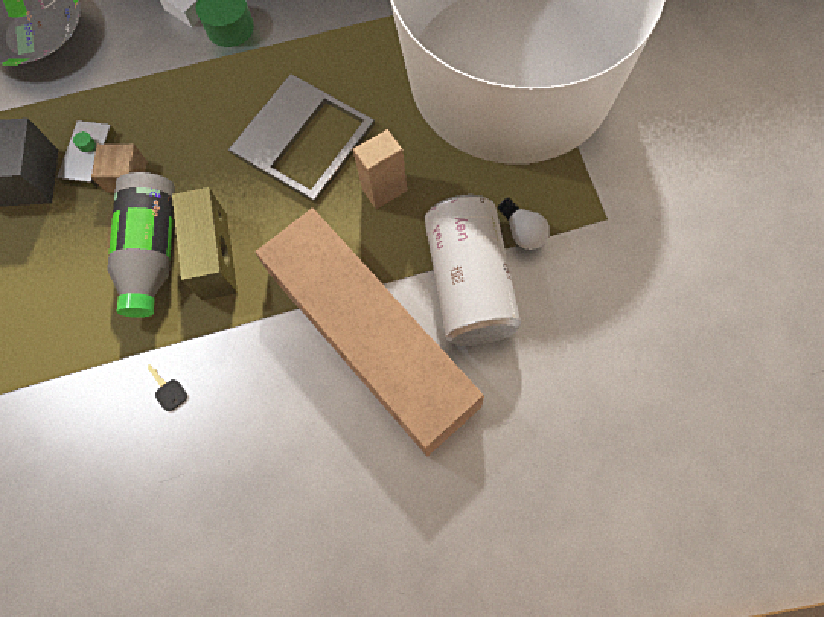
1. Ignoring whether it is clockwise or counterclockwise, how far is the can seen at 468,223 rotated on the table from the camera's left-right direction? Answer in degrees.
81
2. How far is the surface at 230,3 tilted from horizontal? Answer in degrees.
0
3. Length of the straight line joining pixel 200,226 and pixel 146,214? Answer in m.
0.05
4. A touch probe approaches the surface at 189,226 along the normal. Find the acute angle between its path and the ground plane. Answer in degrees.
90
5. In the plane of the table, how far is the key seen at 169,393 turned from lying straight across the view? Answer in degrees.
51
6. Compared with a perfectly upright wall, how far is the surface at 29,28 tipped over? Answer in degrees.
90
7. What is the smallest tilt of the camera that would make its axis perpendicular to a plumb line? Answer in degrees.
73
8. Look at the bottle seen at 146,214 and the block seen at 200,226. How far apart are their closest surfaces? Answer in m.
0.01
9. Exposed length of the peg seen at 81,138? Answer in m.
0.01
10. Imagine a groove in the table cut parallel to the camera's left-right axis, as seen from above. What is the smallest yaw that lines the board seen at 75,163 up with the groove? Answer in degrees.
81
